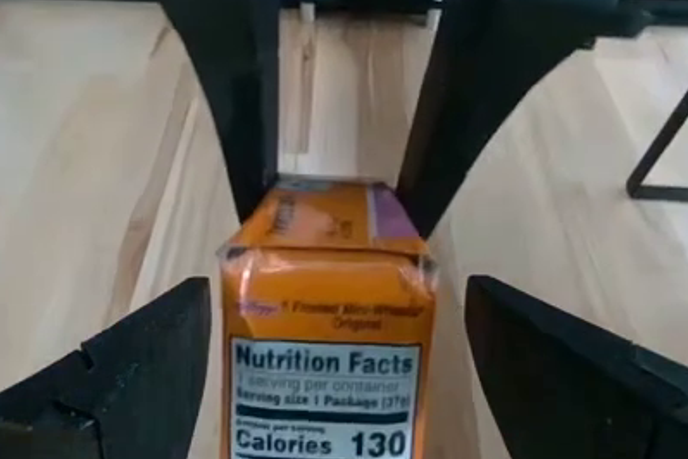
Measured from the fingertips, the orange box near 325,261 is 1 centimetre away.
